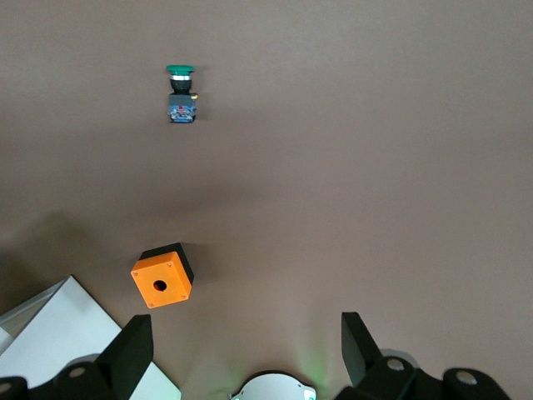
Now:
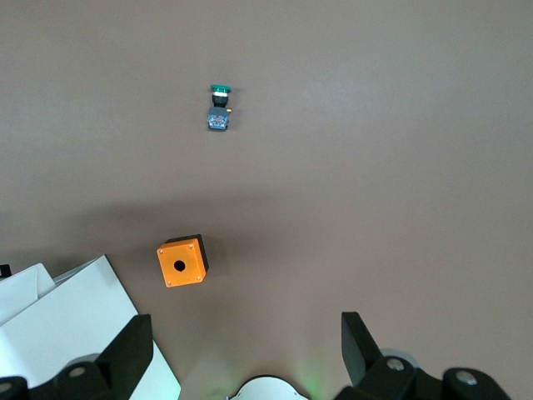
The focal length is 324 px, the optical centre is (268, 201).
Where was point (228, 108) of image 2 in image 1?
[193, 94]
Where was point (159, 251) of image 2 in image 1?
[133, 272]
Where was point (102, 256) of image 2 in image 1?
[70, 277]
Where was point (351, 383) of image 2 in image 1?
on the gripper
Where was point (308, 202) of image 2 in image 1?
[301, 197]
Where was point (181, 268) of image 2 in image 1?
[163, 288]
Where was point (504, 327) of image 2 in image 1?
[511, 302]
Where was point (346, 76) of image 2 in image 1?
[338, 39]
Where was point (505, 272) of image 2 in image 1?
[517, 249]
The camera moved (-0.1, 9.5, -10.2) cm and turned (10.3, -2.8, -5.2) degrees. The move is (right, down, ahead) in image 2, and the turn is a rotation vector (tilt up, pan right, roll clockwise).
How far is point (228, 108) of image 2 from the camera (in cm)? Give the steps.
Match in image 1: (193, 94)
Lens distortion: small
With the camera's turn undone = (193, 94) rotated by (-10.3, 2.8, 5.2) degrees = (219, 151)
Disparity in y = 151 − 108 = 43 px
Pixels from centre = 151 − 201 = -50 px
Depth = (focal length × move down − pixels from centre × move ahead) ÷ disparity = (324 × 9.5 − (-50) × (-10.2)) ÷ 43 = (3078 − 510) ÷ 43 = 2568 ÷ 43 = 59.7 cm
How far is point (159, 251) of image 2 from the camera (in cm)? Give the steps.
Match in image 1: (133, 272)
Lens distortion: small
With the camera's turn undone = (133, 272) rotated by (-10.3, 2.8, 5.2) degrees = (136, 321)
Disparity in y = 321 − 251 = 70 px
Pixels from centre = 321 − 201 = 120 px
Depth = (focal length × move down − pixels from centre × move ahead) ÷ disparity = (324 × 9.5 − 120 × (-10.2)) ÷ 70 = (3078 − (-1224)) ÷ 70 = 4302 ÷ 70 = 61.5 cm
